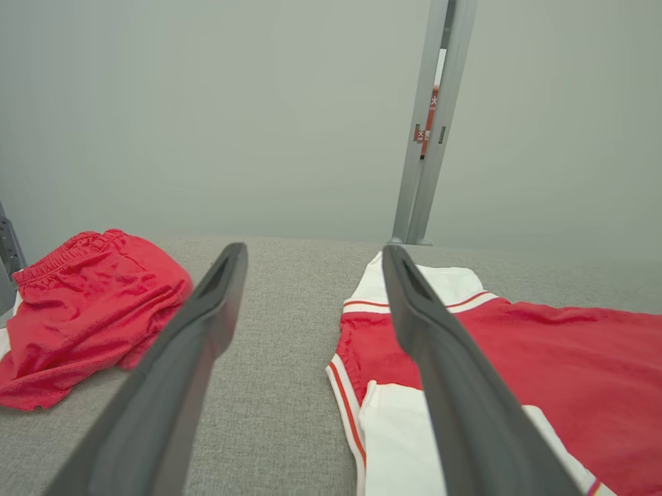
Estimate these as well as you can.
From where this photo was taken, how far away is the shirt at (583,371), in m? Maybe 0.287 metres.
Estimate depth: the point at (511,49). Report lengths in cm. It's about 63.8 centimetres away.
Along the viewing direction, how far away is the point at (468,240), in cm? Close to 82.5 centimetres.
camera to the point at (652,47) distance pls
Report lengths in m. Roughly 0.642 metres from the viewpoint.
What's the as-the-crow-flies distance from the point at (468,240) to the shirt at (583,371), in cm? I'd say 56.4 centimetres.
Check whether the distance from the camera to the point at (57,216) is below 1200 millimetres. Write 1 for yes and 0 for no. 1
